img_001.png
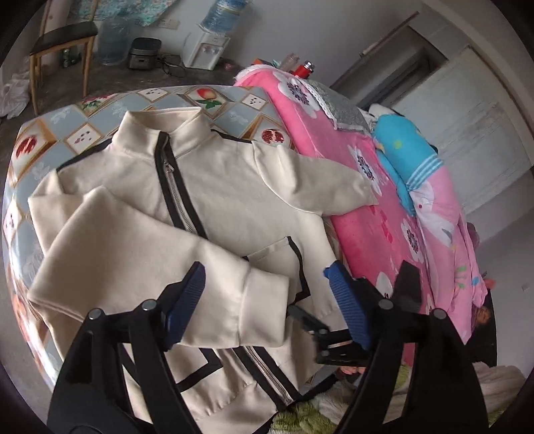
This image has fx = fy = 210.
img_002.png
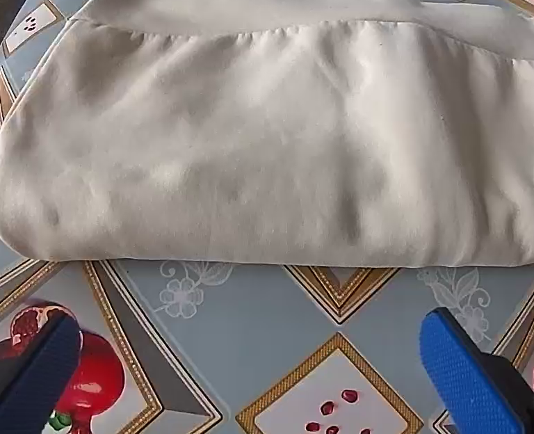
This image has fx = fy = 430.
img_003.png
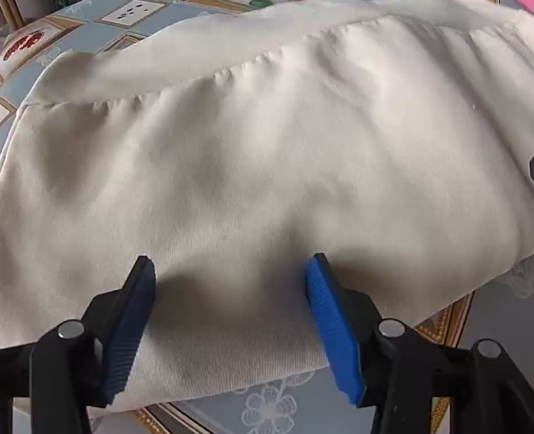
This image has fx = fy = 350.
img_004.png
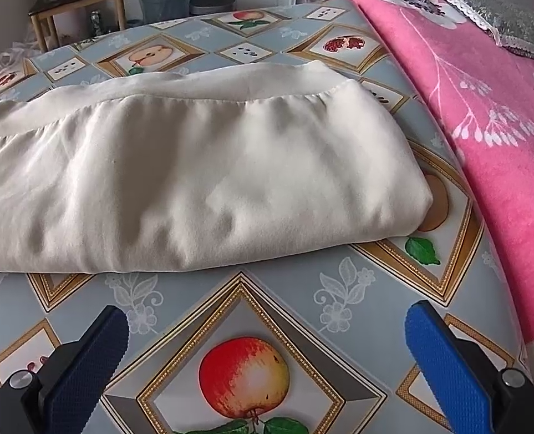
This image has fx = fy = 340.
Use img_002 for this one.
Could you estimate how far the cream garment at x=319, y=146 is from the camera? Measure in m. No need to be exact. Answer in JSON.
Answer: {"answer_m": 0.23}
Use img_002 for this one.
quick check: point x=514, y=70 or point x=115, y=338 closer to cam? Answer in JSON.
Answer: {"answer": "point x=115, y=338"}
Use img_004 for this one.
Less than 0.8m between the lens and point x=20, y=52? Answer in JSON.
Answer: {"answer": false}
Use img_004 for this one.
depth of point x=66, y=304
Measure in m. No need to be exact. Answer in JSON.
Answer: {"answer_m": 0.22}
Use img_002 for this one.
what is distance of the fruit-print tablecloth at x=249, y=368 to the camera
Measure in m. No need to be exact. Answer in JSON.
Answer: {"answer_m": 0.20}
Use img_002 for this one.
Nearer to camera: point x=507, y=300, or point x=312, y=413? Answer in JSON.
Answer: {"answer": "point x=312, y=413"}
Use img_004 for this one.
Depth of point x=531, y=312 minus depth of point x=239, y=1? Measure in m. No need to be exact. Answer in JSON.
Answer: {"answer_m": -1.53}
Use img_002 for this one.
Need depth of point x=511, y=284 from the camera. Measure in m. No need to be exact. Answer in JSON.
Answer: {"answer_m": 0.23}
